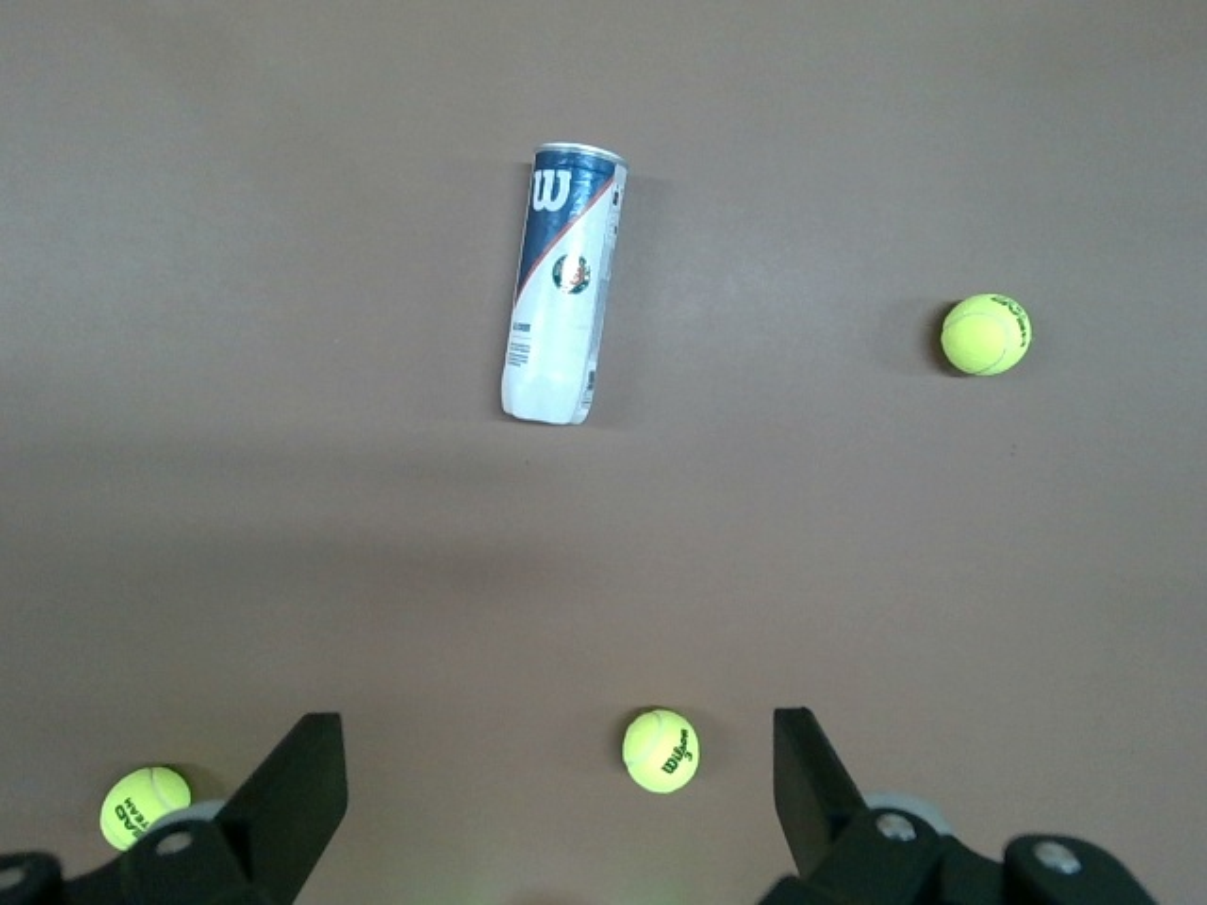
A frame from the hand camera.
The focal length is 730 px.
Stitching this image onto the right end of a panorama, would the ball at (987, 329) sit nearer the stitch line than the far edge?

No.

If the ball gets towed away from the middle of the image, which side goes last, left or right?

Left.

